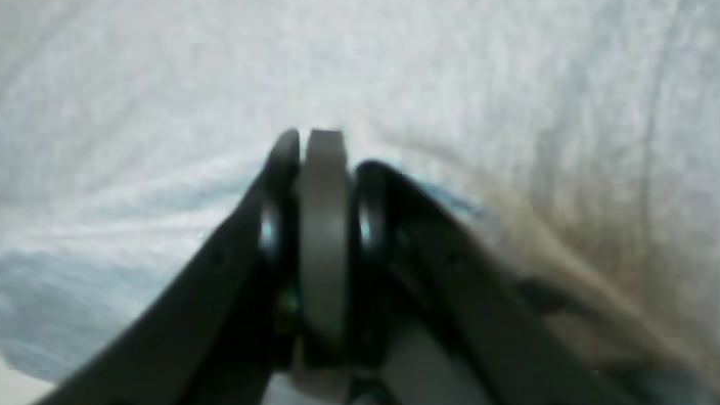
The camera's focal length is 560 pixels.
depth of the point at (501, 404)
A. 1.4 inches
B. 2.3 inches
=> B
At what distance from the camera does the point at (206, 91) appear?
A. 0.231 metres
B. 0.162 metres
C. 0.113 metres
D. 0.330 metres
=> A
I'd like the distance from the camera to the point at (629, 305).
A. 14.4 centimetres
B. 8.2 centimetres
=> A
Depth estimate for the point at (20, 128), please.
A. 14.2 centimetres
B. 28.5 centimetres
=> B
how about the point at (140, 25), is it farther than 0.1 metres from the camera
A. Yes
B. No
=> A
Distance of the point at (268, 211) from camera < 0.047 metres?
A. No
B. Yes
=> A
